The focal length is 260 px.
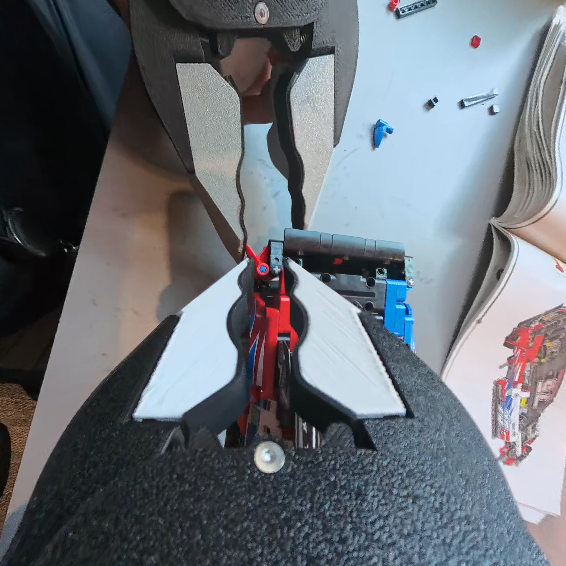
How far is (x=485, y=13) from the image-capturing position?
282 millimetres

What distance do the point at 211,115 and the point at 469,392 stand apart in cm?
31.4

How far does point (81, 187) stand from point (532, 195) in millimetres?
379

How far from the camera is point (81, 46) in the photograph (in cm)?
25.3

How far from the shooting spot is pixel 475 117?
276 millimetres

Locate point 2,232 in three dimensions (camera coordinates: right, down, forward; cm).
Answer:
(-16.1, -2.9, 14.3)

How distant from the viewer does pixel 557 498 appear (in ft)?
0.950

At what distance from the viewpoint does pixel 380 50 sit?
244mm

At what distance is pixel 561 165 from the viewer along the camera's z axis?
24.5cm

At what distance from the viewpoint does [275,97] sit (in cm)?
13.5

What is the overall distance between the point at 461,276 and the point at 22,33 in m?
0.386

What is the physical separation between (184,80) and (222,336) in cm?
10.3

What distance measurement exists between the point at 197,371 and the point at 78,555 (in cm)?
3.9

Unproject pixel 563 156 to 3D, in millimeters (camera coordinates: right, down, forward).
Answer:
(252, -114, 252)

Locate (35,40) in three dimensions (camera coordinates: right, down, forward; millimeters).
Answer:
(-165, -160, 170)

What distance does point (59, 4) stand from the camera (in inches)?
9.60

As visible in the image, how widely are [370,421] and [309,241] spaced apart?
120mm

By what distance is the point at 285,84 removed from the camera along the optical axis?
12.5 centimetres
